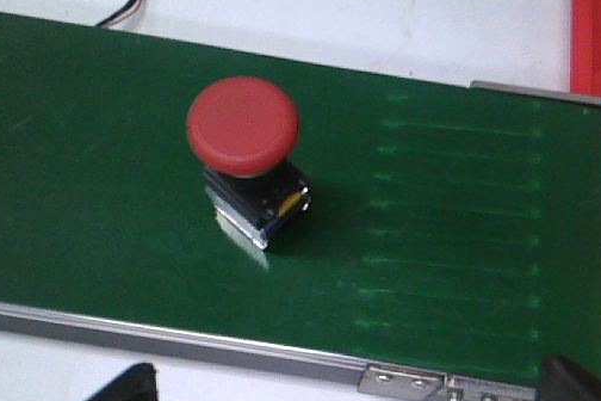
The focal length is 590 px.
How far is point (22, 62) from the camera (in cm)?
29.2
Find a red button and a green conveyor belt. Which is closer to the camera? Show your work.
Red button: at (243, 117), depth: about 20.5 cm
Green conveyor belt: at (452, 246), depth: about 27.1 cm
Comparison: 20.5 < 27.1
Answer: red button
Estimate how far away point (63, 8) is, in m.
0.392
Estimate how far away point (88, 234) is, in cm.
26.2
